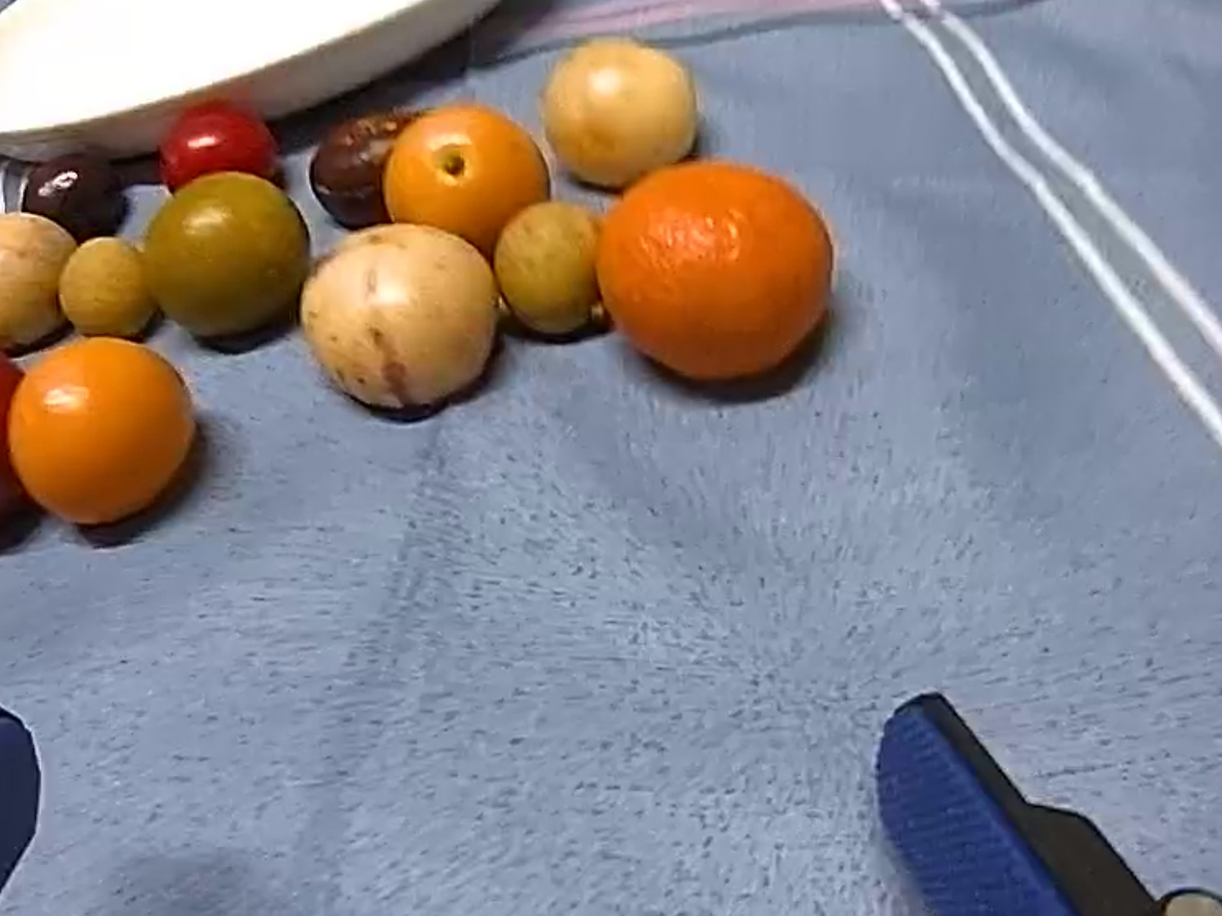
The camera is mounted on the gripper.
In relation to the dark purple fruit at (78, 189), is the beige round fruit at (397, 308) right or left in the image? right
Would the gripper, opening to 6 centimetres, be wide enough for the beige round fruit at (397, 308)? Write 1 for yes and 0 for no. 1
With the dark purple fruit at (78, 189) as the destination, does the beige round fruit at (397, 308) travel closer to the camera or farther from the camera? farther
